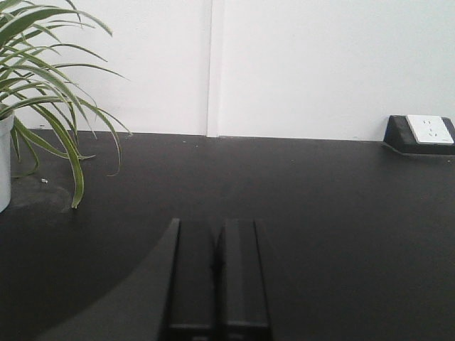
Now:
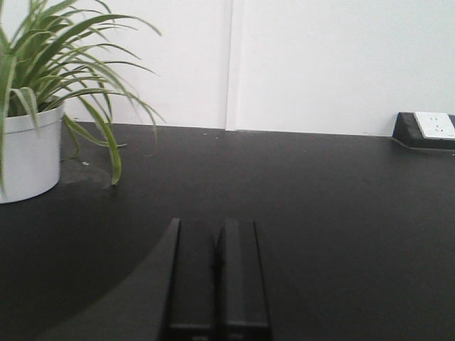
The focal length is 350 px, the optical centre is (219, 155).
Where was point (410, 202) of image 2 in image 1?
[410, 220]
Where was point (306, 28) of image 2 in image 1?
[292, 26]
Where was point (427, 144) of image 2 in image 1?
[421, 150]
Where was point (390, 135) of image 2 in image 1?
[381, 140]
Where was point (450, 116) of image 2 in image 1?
[444, 119]
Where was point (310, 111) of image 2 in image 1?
[297, 115]
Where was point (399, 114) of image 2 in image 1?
[391, 117]
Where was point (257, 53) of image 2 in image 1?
[239, 53]
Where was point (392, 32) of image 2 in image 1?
[383, 30]
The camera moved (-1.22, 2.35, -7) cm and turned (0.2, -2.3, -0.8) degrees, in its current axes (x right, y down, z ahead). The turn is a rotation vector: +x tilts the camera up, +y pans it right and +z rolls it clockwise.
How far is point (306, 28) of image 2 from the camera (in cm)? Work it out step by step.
Same point in image 1: (292, 26)
Lens distortion: small
Corrected for the turn = (292, 26) rotated by (-0.2, 2.3, 0.8) degrees = (308, 27)
Parallax in x = 308 - 306 = 2 px, too small to triangulate
Depth ~ 84.6 cm
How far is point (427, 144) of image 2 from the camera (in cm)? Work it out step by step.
Same point in image 1: (421, 150)
Lens distortion: small
Corrected for the turn = (421, 150) rotated by (-0.2, 2.3, 0.8) degrees = (440, 154)
Parallax in x = 440 - 427 = 13 px
Pixels from centre = 440 - 219 = 221 px
Depth = (focal length * move right - pixels from centre * move ahead) / parallax = (350 * (-1.22) - 221 * (-7)) / 13 = (-427 - (-1547)) / 13 = 1120 / 13 = 86.2 cm
